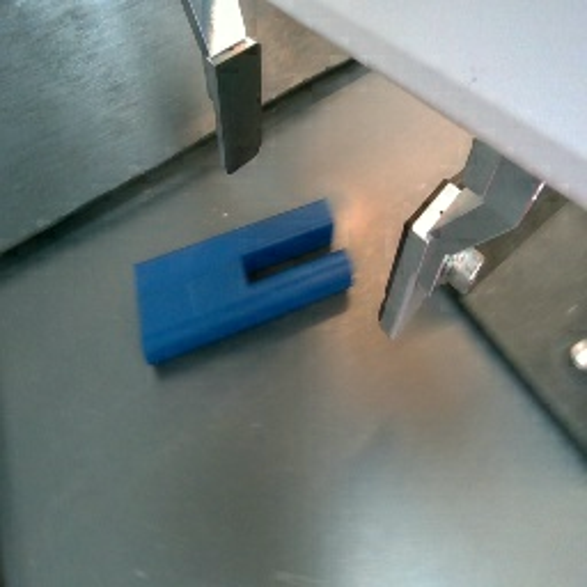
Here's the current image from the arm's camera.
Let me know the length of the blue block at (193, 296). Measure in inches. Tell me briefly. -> The overall length of the blue block at (193, 296) works out to 3.8 in.
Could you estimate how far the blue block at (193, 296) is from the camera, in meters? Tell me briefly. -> The blue block at (193, 296) has a depth from the camera of 0.166 m.
